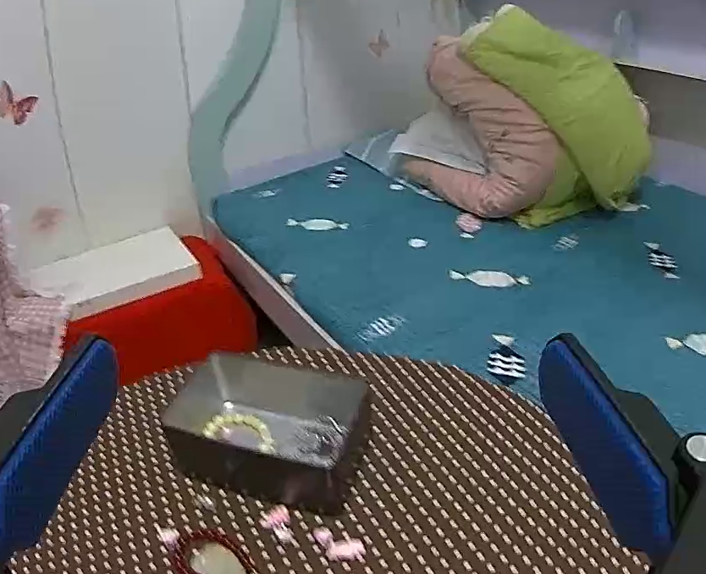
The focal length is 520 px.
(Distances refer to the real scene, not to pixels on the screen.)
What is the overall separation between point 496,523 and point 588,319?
72.5 cm

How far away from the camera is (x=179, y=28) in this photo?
132.3cm

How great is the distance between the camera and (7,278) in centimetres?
111.3

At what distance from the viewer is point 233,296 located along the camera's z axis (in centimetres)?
141.1

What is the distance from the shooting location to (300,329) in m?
1.180

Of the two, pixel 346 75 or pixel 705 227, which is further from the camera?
pixel 346 75

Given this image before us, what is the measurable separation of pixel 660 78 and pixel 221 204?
1.433 meters

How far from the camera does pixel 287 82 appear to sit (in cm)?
158.2

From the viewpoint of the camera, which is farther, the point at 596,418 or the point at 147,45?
the point at 147,45

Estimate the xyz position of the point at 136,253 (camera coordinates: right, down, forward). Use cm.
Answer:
(-62.5, -8.2, 142.6)

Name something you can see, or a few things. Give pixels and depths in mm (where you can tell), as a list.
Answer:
- pale stone [217, 562]: 331 mm
- metal tin [265, 456]: 351 mm
- pale bead bracelet [232, 422]

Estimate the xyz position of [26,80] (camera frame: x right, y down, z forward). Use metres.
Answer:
(-0.902, -0.531, 1.150)

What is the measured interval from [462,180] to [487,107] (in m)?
0.212

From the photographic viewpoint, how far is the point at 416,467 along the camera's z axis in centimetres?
40.9

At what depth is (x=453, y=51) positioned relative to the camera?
134.0 centimetres

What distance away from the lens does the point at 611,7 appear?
1312 millimetres

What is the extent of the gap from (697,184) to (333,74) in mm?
1267
